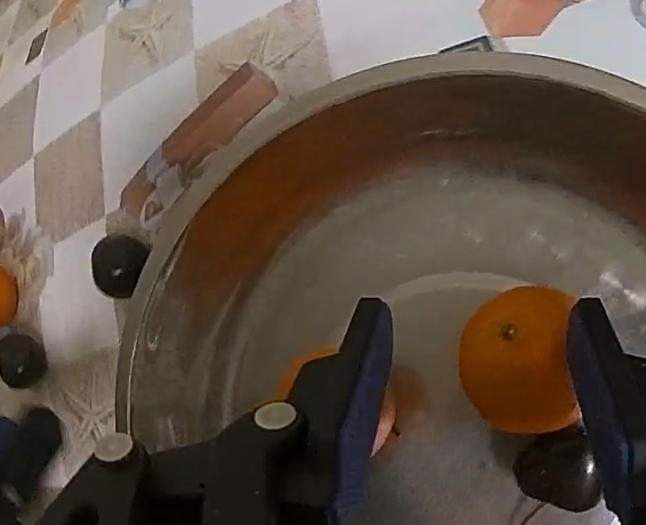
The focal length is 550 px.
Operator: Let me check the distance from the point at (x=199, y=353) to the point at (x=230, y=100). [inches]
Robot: 4.2 inches.
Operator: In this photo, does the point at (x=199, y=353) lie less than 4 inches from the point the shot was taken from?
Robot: No.
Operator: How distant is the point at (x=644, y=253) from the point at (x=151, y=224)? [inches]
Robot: 7.9 inches.
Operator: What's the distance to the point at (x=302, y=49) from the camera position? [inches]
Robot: 8.6 inches.
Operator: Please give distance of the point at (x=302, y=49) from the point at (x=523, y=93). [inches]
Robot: 4.3 inches.
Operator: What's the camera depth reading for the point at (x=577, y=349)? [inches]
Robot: 4.0 inches.
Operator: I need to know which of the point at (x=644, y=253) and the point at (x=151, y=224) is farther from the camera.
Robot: The point at (x=151, y=224).
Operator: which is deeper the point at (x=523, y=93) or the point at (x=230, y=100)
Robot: The point at (x=230, y=100).
